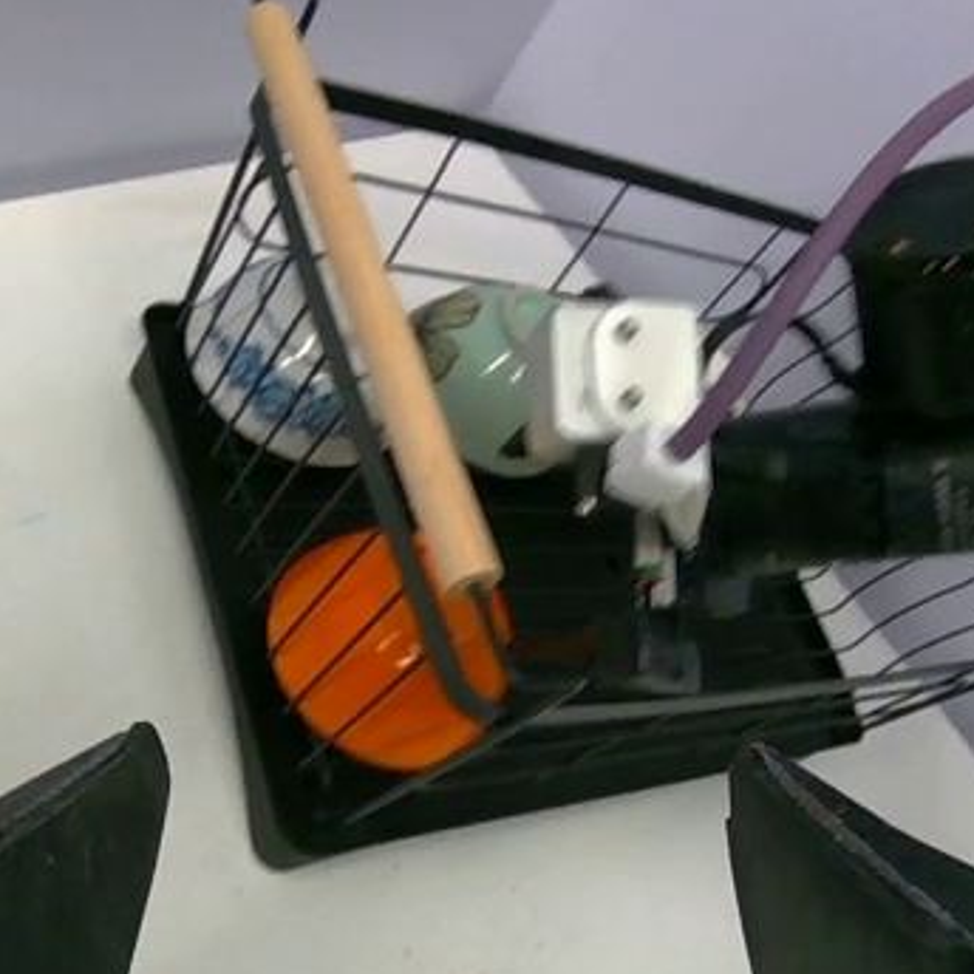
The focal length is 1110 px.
[request] Is the target, the orange bowl at (344, 638), left or right of where the fingers are?
[reply] From what I can see, left.
[request] Please find the distance between the light wooden handle at (465, 556) and the gripper's fingertips.
[reply] approx 7 inches
[request] At what distance from the camera does the orange bowl at (344, 638) appear?
[reply] The camera is 18 inches from the orange bowl at (344, 638).
